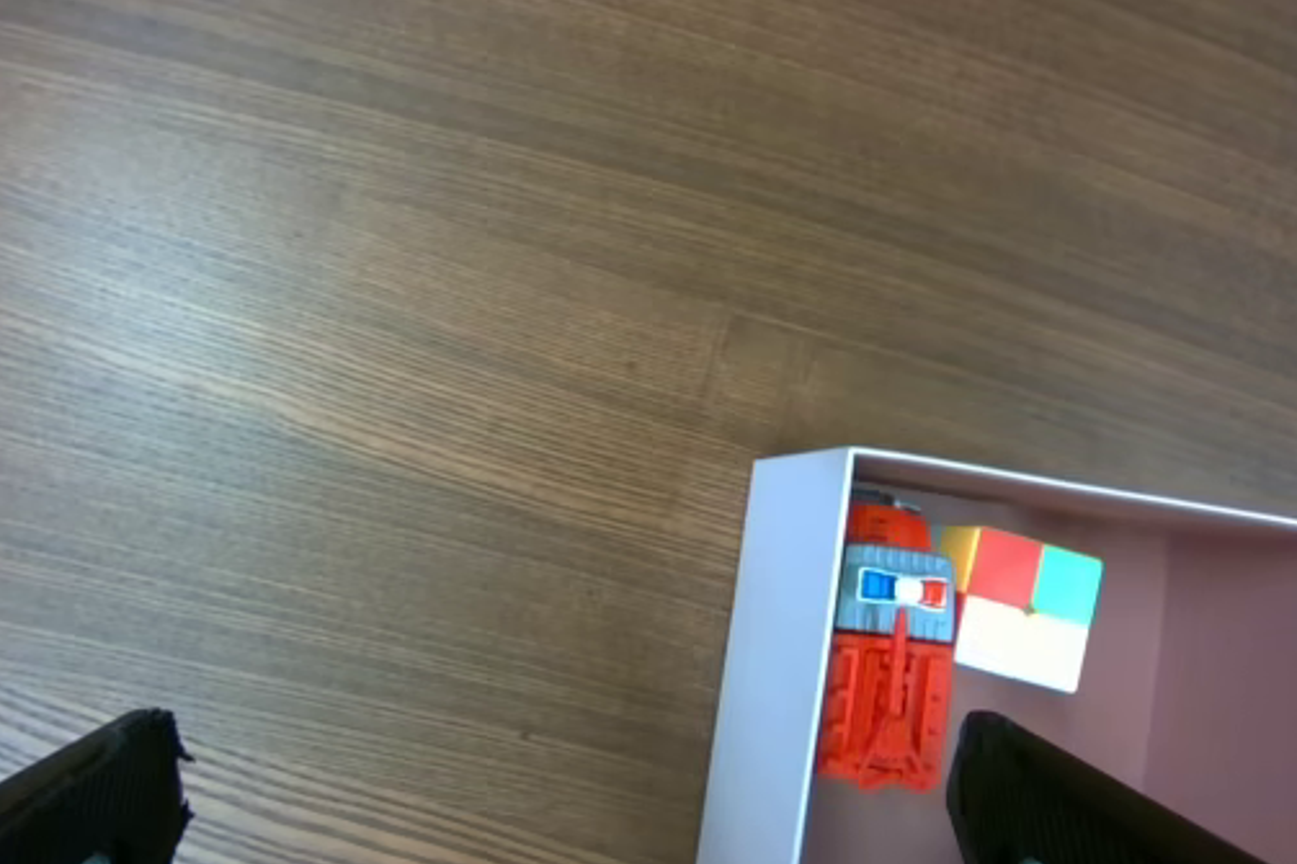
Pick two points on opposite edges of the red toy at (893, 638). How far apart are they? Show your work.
Physical span ≈ 9.7 cm
Endpoints: (877, 786), (908, 507)
Apparent span = √((908 - 877)² + (786 - 507)²) = 281 px
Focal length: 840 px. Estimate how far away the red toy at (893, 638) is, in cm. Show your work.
Depth = focal length · physical span / apparent span = 840 · 9.7 / 281 = 29.0 cm
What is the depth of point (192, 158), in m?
0.327
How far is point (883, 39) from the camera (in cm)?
36.0
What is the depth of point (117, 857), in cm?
8.3
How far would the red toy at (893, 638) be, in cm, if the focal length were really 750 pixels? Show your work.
Depth = focal length · physical span / apparent span = 750 · 9.7 / 281 = 25.9 cm
